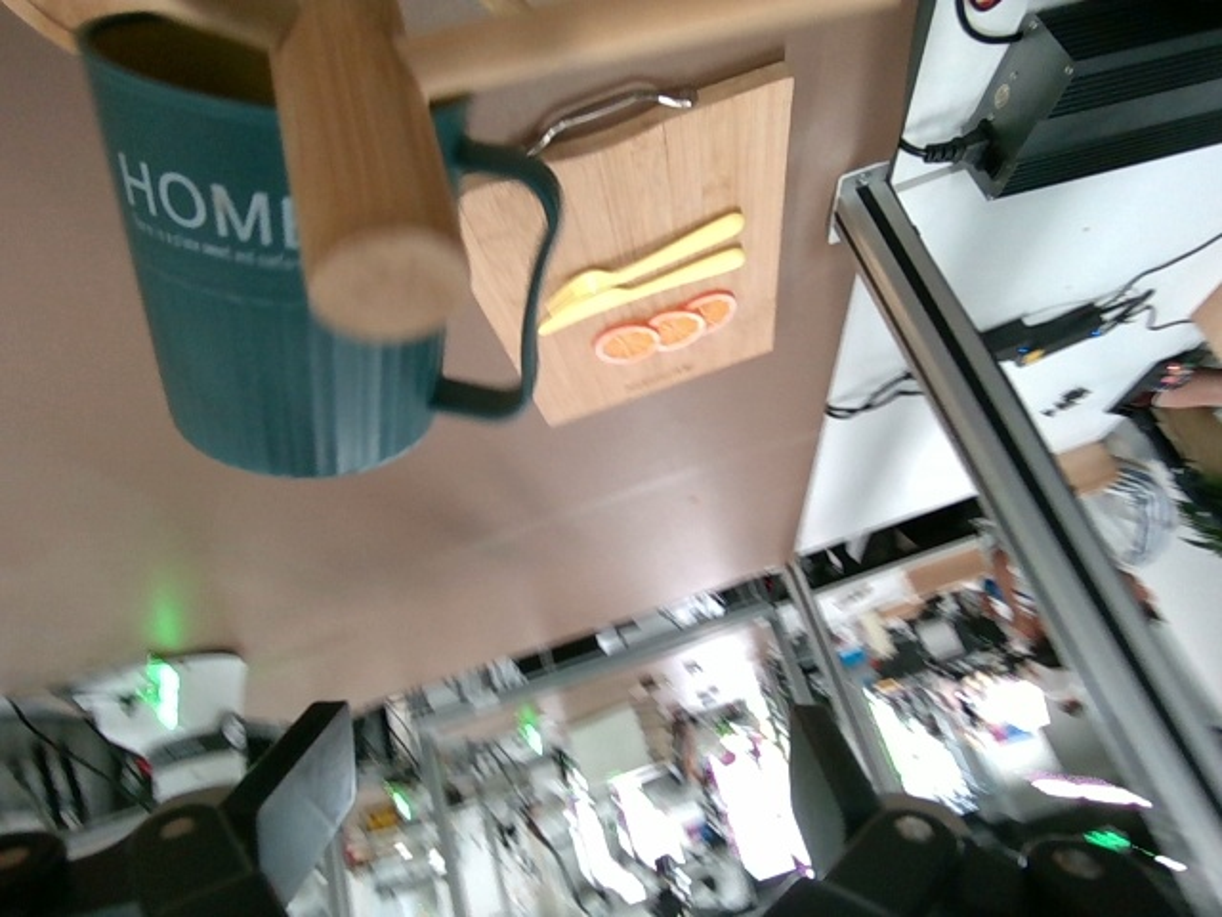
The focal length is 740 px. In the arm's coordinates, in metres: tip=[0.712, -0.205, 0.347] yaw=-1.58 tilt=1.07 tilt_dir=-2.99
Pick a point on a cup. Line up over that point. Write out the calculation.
Cup: pixel (273, 392)
Going straight down, the gripper lands: above the image
Offset right in the image ≈ -0.042 m
Offset up in the image ≈ 0.028 m (measured parallel to the ground, though from here the point appears below the landing spot)
Image right, in the arm's axes = (cos(yaw), sin(yaw)) = (cos(-1.58), sin(-1.58)) = (-0.009, -1.000)
Image up, in the arm's axes = (-sin(yaw), cos(yaw)) = (1.000, -0.009)
Move = offset right × image right + offset up × image up = -0.042 × (-0.009, -1.000) + 0.028 × (1.000, -0.009) = (0.028, 0.042) m
Goal = tip + move = (0.712, -0.205) + (0.028, 0.042) = (0.740, -0.163) m
Distance to move = √(0.028² + 0.042²) = 0.050 m
Lined up already (within 0.02 m)? 0.050 ≥ 0.02, so no
